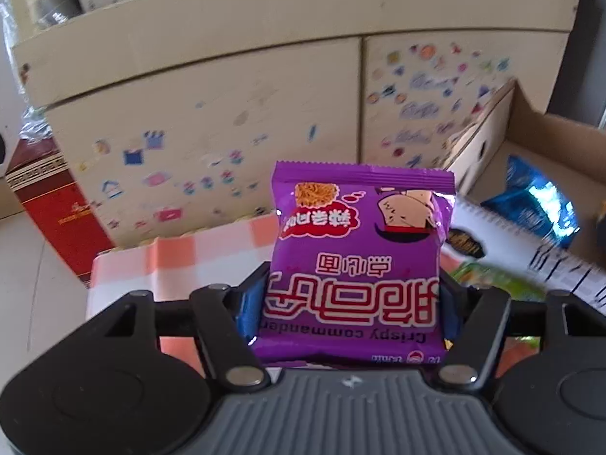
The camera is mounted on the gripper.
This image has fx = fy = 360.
Suppose a drawer is sized exactly for the cream cabinet at (200, 100). Could the purple crispy-noodle packet at (356, 266) go in it?

Yes

Say someone nudges the open brown cardboard box at (565, 139) straight toward the middle of the picture. Would it slide left or right?

Left

Which edge of the photo, right or left, is the shiny dark-blue snack bag at (536, 212) nearer to?

Right

